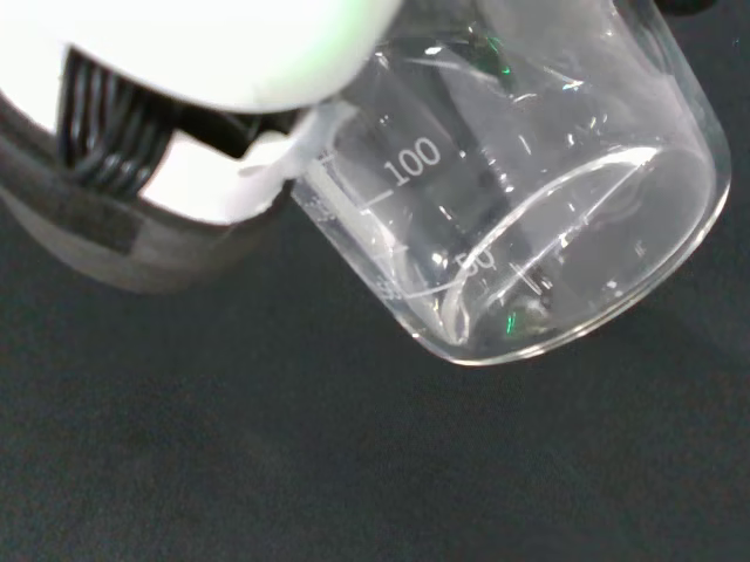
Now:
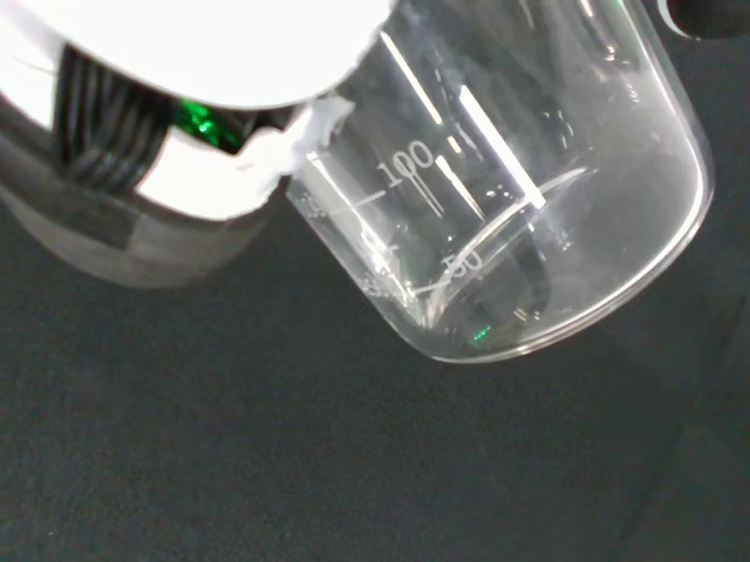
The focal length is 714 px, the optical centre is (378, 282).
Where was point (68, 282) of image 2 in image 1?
[131, 358]
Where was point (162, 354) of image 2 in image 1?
[227, 427]
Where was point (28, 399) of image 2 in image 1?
[93, 484]
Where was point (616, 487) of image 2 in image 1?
out of view
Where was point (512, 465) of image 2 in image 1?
[673, 547]
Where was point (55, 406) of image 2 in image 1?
[120, 490]
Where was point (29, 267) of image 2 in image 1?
[94, 346]
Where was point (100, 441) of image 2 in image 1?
[166, 528]
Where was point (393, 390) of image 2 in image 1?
[497, 456]
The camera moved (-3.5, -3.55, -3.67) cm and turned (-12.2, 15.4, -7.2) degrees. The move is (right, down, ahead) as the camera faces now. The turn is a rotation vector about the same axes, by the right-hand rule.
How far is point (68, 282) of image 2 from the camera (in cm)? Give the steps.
Same point in image 1: (131, 358)
Lens distortion: small
With the camera's turn undone = (131, 358) rotated by (12.2, -15.4, 7.2) degrees = (-113, 155)
Parallax in x = -113 − 68 = -181 px
Pixels from centre = -113 − 378 = -491 px
Depth = (focal length × move right − pixels from centre × move ahead) / parallax = (714 × (-3.5) − (-491) × (-3.67)) / (-181) = (-2499 − 1801.97) / (-181) = -4300.97 / (-181) = 23.8 cm
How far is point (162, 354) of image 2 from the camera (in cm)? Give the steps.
Same point in image 1: (227, 427)
Lens distortion: small
With the camera's turn undone = (227, 427) rotated by (12.2, -15.4, 7.2) degrees = (4, 245)
Parallax in x = 4 − 162 = -158 px
Pixels from centre = 4 − 378 = -374 px
Depth = (focal length × move right − pixels from centre × move ahead) / parallax = (714 × (-3.5) − (-374) × (-3.67)) / (-158) = (-2499 − 1372.58) / (-158) = -3871.58 / (-158) = 24.5 cm
